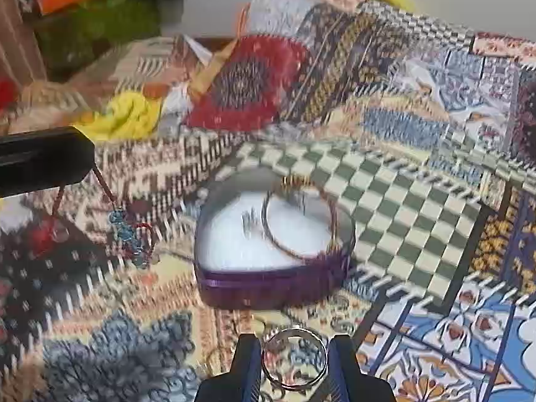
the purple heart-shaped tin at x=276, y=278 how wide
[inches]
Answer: The estimated width of the purple heart-shaped tin at x=276, y=278 is 3.8 inches.
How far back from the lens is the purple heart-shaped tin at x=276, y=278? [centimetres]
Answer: The camera is separated from the purple heart-shaped tin at x=276, y=278 by 21.3 centimetres.
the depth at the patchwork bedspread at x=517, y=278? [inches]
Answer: Seen from the camera, the patchwork bedspread at x=517, y=278 lies at a depth of 9.5 inches.
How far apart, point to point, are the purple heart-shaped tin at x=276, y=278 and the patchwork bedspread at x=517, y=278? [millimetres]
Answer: The actual distance between the purple heart-shaped tin at x=276, y=278 and the patchwork bedspread at x=517, y=278 is close to 175 millimetres.
